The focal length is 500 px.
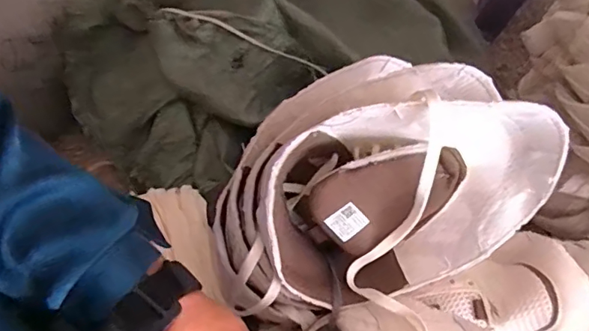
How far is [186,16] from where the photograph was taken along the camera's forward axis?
0.796 m

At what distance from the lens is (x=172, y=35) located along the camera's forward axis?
0.762 meters

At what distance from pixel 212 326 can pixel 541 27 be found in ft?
1.543

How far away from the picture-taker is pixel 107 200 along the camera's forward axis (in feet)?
0.988

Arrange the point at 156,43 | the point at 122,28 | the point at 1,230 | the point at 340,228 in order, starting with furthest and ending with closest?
1. the point at 122,28
2. the point at 156,43
3. the point at 340,228
4. the point at 1,230

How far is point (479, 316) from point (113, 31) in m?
0.729

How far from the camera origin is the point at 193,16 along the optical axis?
0.793 metres

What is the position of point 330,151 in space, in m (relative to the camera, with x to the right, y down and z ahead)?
(0.028, -0.010, 0.381)

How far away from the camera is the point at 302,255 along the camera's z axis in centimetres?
38.4

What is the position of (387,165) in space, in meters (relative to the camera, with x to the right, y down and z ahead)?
(0.064, 0.000, 0.346)

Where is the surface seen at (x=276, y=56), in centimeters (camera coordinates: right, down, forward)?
(-2.7, -16.3, 75.5)

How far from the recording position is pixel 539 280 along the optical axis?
1.216 feet

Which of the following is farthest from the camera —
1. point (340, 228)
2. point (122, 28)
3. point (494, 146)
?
point (122, 28)

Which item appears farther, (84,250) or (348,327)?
(348,327)

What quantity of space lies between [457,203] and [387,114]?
0.097m

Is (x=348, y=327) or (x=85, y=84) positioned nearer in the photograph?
(x=348, y=327)

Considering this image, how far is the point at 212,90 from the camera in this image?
76.5 cm

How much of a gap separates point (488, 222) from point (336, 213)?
0.354 ft

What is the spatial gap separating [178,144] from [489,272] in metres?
0.504

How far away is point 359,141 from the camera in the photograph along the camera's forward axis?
0.363 m

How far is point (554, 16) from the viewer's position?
529 millimetres

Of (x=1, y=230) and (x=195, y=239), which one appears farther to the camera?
(x=195, y=239)

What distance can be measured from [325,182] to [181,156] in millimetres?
441
